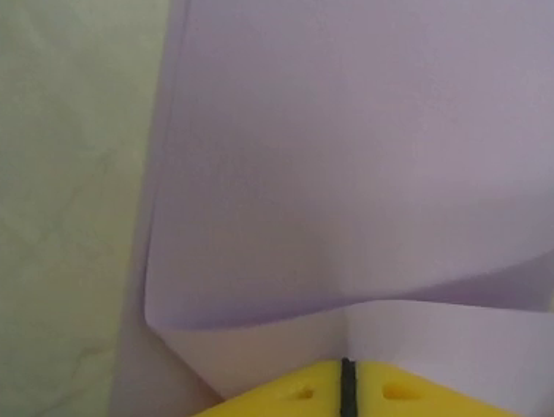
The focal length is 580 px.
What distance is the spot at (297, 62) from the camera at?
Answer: about 7.3 centimeters
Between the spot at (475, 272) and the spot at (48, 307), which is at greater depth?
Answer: the spot at (475, 272)
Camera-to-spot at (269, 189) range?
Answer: about 7.7 centimeters
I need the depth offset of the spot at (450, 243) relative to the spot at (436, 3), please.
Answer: about 2.1 centimeters
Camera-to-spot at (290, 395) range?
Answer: about 8.0 centimeters
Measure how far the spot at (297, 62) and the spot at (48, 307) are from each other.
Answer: about 4.1 centimeters
